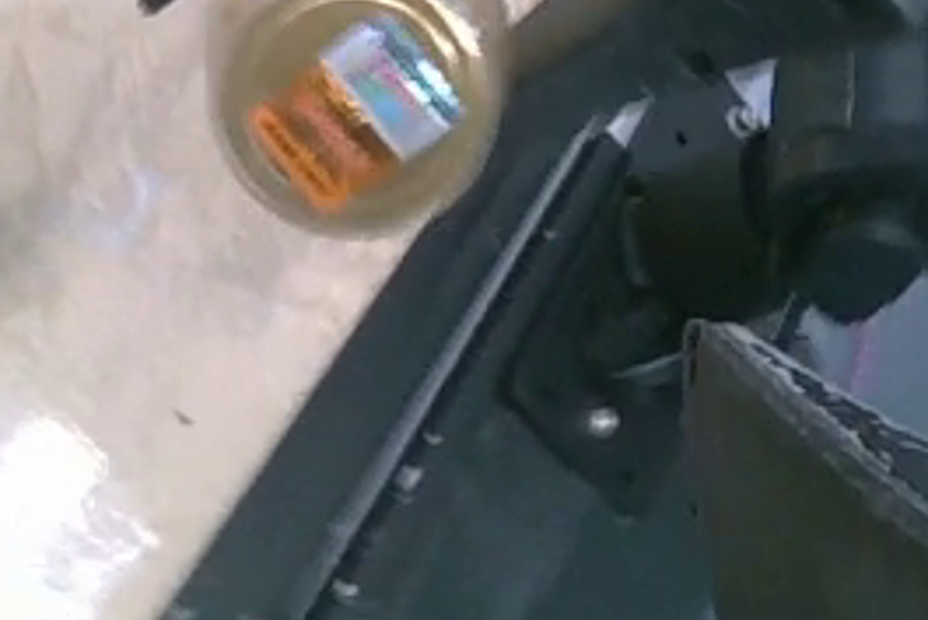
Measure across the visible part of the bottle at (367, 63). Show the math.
Real span ≈ 4.2 cm
Endpoints: (211, 63), (506, 63)
Span in pixels = 506 − 211 = 295 px
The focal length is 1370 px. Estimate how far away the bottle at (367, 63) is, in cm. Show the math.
Distance = focal length × real span ÷ span in pixels = 1370 × 4.2 ÷ 295 = 19.5 cm
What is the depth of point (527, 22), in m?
0.272
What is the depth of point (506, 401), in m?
0.452
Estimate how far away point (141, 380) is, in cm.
37.9
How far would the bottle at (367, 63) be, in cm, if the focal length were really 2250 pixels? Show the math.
Distance = focal length × real span ÷ span in pixels = 2250 × 4.2 ÷ 295 = 32.0 cm
